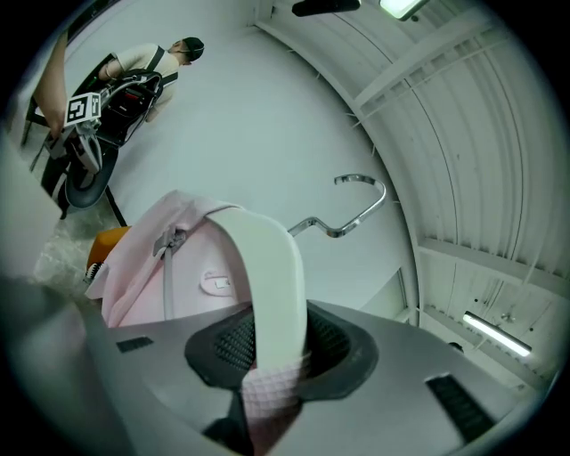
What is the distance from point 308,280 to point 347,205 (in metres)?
0.85

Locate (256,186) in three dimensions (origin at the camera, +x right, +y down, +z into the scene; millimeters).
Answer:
(-254, -346, 1060)

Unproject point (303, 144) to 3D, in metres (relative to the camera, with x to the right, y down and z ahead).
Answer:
(0.139, -0.727, 1.049)

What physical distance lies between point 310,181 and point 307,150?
277 mm

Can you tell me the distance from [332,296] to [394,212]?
1257 millimetres

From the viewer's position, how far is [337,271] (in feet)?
4.46

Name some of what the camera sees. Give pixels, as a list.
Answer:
- white plastic hanger (268, 268)

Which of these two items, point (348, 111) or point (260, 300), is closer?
point (260, 300)

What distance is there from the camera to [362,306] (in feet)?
5.16

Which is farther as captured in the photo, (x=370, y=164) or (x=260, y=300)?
(x=370, y=164)

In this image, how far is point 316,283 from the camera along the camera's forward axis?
1343mm

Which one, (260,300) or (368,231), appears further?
(368,231)

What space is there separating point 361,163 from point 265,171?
3.124ft

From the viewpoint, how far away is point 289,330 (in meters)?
0.07

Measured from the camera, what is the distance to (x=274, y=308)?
0.279 feet

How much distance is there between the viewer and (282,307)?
8.5cm

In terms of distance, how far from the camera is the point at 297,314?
82mm

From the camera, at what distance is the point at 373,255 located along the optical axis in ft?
4.66
